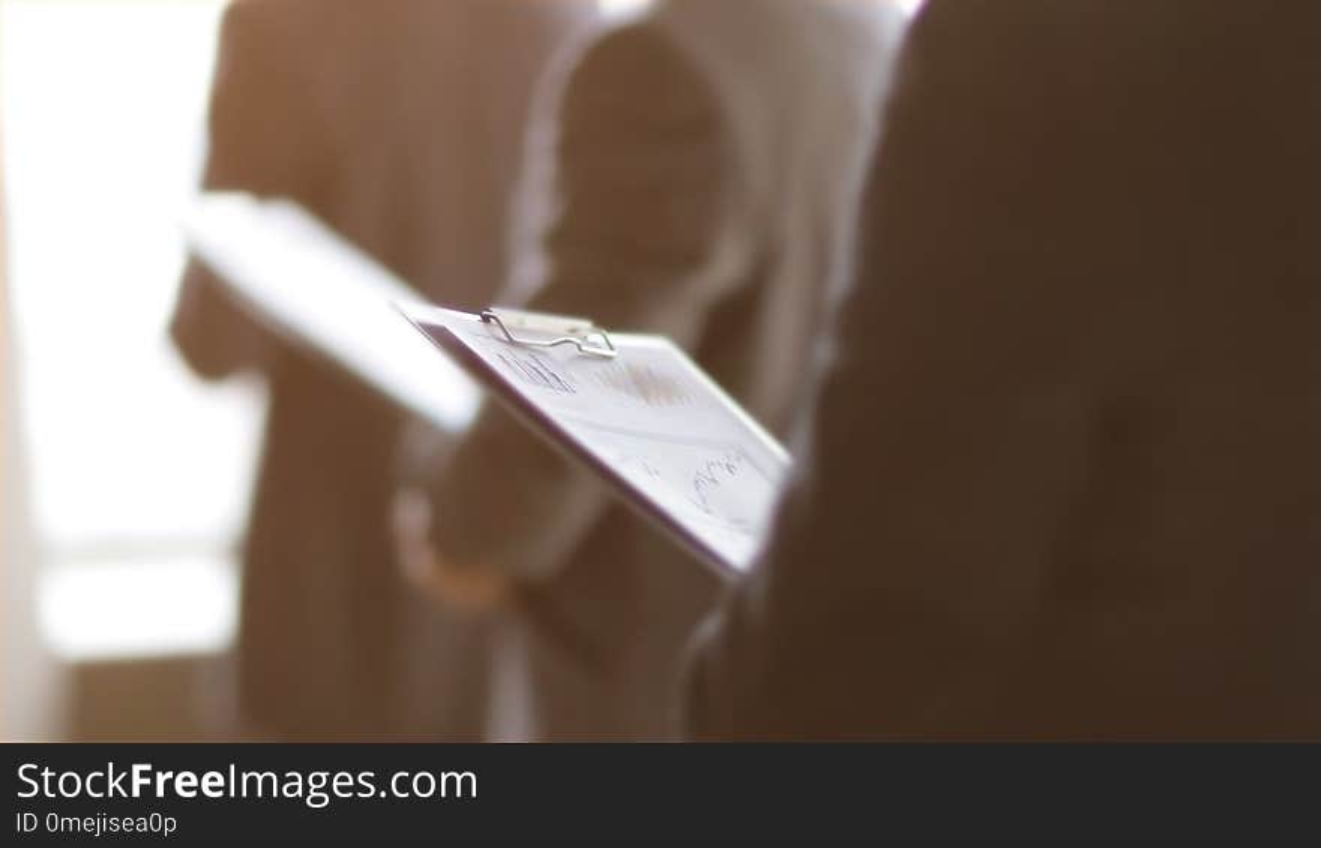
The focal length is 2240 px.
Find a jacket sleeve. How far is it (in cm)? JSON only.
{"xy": [602, 279], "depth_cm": 212.5}
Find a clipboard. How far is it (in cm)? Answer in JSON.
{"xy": [628, 420], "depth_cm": 142.2}
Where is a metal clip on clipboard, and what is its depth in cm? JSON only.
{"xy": [554, 329], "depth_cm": 143.9}
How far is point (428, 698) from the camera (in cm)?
302.2
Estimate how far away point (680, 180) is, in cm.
207.3
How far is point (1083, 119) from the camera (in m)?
1.34
